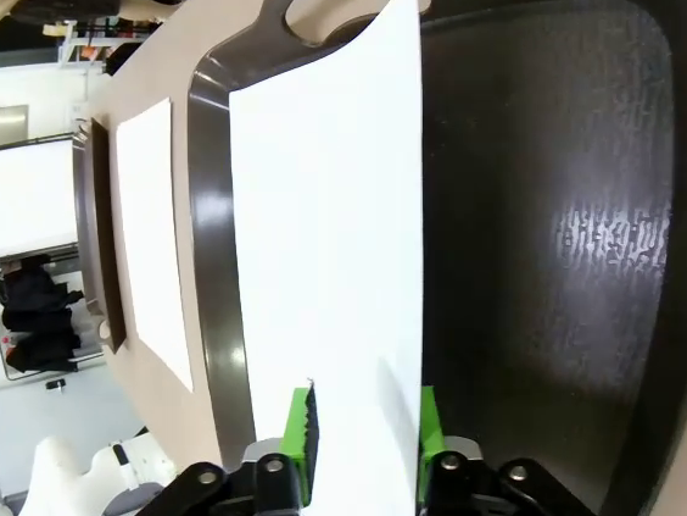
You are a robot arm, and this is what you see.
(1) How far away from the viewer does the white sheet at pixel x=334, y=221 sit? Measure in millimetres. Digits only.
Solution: 192
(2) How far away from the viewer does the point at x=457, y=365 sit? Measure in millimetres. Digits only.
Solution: 165
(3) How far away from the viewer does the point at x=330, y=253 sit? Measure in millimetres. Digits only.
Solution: 198
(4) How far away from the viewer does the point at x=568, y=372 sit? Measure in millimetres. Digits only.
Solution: 129
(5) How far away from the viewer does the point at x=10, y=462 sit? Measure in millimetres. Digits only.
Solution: 3271
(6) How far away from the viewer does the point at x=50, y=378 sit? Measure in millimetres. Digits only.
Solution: 3627
